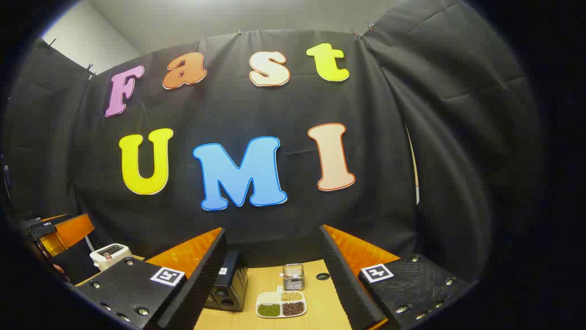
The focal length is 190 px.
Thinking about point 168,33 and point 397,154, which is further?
point 168,33

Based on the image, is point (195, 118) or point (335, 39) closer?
point (195, 118)

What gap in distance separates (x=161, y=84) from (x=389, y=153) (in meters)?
1.131

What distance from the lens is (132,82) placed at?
0.554 metres

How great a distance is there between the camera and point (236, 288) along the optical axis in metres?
0.435

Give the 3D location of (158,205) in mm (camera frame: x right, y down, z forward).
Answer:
(-552, 204, 597)

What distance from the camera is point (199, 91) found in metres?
0.646

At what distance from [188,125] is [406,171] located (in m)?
1.029

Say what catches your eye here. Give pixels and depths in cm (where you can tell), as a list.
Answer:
- oven [228,288]: 38.5 cm
- small glass jar [293,277]

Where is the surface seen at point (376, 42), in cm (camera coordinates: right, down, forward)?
(56.9, -84.7, 82.4)

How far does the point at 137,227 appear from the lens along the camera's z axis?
55.4 centimetres

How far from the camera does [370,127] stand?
0.785 metres

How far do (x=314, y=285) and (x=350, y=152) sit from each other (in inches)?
24.94

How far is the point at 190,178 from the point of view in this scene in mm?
639

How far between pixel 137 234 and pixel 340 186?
36.95 inches

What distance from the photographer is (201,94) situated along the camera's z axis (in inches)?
25.52

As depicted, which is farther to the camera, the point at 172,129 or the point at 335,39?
the point at 335,39

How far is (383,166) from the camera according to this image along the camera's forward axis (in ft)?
2.553
